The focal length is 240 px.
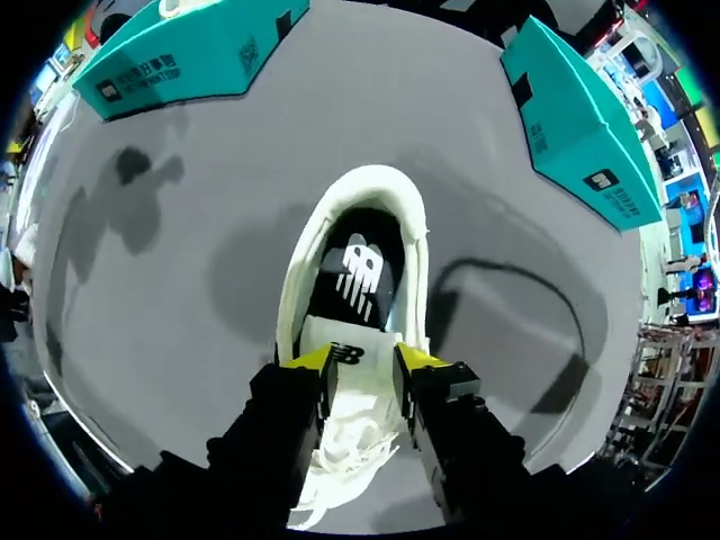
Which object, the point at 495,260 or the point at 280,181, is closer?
the point at 280,181

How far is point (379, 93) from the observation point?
241 millimetres

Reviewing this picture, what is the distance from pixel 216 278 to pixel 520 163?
1.283 ft

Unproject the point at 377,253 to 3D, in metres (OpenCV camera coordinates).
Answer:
(0.009, -0.004, 0.171)

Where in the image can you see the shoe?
[419,243]

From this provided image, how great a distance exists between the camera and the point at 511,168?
0.840 feet

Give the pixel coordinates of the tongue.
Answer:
[347,338]

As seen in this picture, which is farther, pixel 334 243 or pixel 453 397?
pixel 334 243

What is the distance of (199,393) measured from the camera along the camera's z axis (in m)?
0.175

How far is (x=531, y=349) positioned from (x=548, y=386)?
0.090 metres

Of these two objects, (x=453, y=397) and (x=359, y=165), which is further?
(x=359, y=165)

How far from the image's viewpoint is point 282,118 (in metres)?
0.221

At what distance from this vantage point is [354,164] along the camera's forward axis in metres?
0.225

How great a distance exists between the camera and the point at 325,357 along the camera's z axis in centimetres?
9.5

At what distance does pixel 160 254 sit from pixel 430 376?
270mm

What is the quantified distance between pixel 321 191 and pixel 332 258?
0.271ft

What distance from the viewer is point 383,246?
0.563ft

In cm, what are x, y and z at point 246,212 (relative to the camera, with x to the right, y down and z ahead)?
(-11.3, -4.5, 20.5)

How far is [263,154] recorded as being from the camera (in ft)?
0.701
